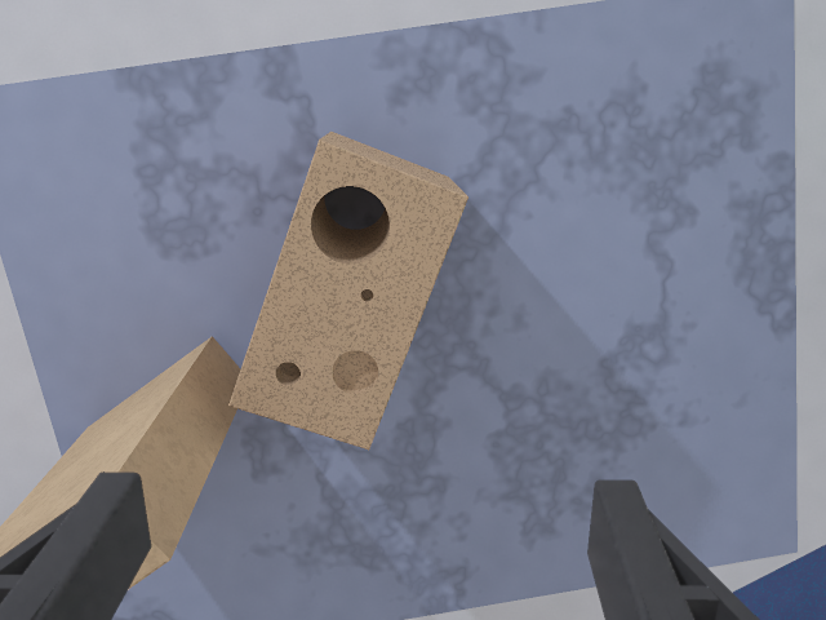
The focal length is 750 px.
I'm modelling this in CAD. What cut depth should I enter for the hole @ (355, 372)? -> ~0.4 centimetres
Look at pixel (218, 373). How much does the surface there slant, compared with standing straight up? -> ~0 degrees
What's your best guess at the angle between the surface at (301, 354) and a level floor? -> ~0 degrees
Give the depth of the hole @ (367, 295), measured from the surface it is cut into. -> ~0.4 centimetres
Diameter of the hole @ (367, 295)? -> ~0.4 centimetres
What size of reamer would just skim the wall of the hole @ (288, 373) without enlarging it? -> ~0.8 centimetres
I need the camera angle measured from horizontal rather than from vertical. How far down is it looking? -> ~74 degrees
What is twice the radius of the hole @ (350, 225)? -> ~2.5 centimetres
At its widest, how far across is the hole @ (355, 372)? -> ~1.5 centimetres
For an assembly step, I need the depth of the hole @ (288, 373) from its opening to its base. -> ~0.9 centimetres
